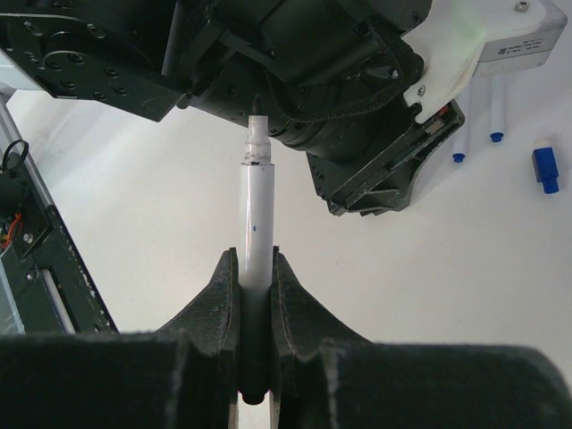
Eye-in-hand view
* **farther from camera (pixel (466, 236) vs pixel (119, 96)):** Pixel (466, 236)
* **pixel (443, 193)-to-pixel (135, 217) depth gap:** 13.5 centimetres
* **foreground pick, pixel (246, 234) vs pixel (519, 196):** Pixel (246, 234)
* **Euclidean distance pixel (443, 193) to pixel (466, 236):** 4.0 centimetres
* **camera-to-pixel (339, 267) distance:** 34.4 centimetres
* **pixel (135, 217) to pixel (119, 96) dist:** 31.9 centimetres
